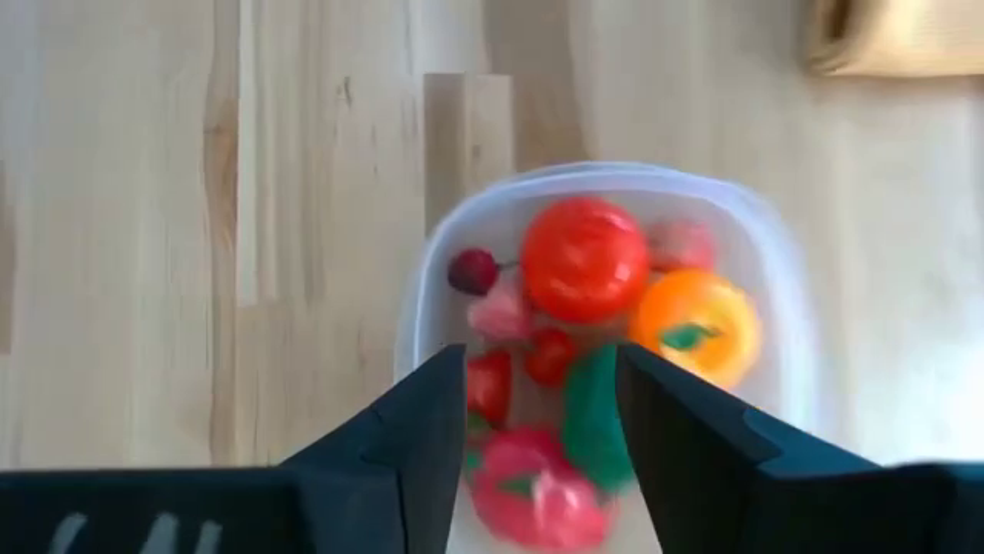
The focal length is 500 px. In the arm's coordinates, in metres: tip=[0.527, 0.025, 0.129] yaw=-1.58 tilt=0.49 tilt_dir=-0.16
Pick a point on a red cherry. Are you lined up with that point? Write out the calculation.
Red cherry: pixel (472, 270)
Spot straight below the gripper: (505, 355)
Error right in the image ~ -0.014 m
Error up in the image ~ 0.036 m
Image right, in the arm's axes = (cos(yaw), sin(yaw)) = (cos(-1.58), sin(-1.58)) = (-0.009, -1.000)
Image up, in the arm's axes = (-sin(yaw), cos(yaw)) = (1.000, -0.009)
Move = error right * image right + error up * image up = -0.014 * (-0.009, -1.000) + 0.036 * (1.000, -0.009) = (0.036, 0.014) m
New position = tip + move = (0.527, 0.025) + (0.036, 0.014) = (0.563, 0.039) m
Length of the move = sqrt(0.036**2 + 0.014**2) = 0.039 m
Lined up (within 0.02 m)? 0.039 >= 0.02, so no
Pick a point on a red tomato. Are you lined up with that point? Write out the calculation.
Red tomato: pixel (586, 253)
Spot straight below the gripper: (505, 355)
Error right in the image ~ 0.029 m
Error up in the image ~ 0.039 m
Image right, in the arm's axes = (cos(yaw), sin(yaw)) = (cos(-1.58), sin(-1.58)) = (-0.009, -1.000)
Image up, in the arm's axes = (-sin(yaw), cos(yaw)) = (1.000, -0.009)
Move = error right * image right + error up * image up = 0.029 * (-0.009, -1.000) + 0.039 * (1.000, -0.009) = (0.039, -0.029) m
New position = tip + move = (0.527, 0.025) + (0.039, -0.029) = (0.566, -0.004) m
Length of the move = sqrt(0.039**2 + (-0.029)**2) = 0.049 m
Lined up (within 0.02 m)? 0.049 >= 0.02, so no
